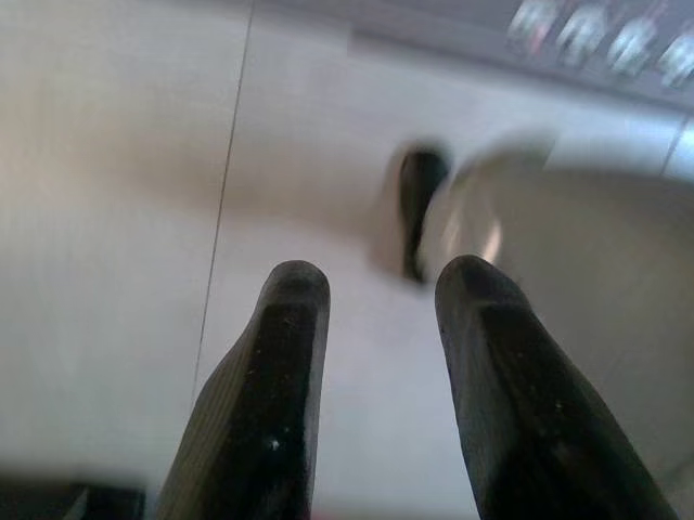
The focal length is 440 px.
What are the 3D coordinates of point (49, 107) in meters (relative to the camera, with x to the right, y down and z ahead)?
(-0.376, -0.190, 0.549)

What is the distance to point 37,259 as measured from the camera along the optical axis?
0.60 metres

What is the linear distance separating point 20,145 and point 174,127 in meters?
0.20

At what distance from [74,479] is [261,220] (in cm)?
58.5

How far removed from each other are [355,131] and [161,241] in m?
0.30

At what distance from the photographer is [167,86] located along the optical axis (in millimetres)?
548

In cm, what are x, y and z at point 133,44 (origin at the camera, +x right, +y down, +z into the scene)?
(-26.3, -26.1, 53.4)

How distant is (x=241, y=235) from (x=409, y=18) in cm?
34.8

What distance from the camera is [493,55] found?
21.17 inches

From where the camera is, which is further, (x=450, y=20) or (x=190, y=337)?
(x=190, y=337)

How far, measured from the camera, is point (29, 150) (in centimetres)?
56.2

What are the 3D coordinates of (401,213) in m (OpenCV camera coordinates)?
(0.069, -0.061, 0.596)

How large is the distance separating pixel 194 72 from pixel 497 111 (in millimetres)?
381

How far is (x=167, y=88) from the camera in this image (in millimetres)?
549

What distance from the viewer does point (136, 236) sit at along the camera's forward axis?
0.60 metres

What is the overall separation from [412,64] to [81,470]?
0.83 metres

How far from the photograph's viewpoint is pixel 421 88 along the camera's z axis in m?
0.55

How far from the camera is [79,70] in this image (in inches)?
21.22

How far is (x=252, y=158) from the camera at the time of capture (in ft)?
1.90
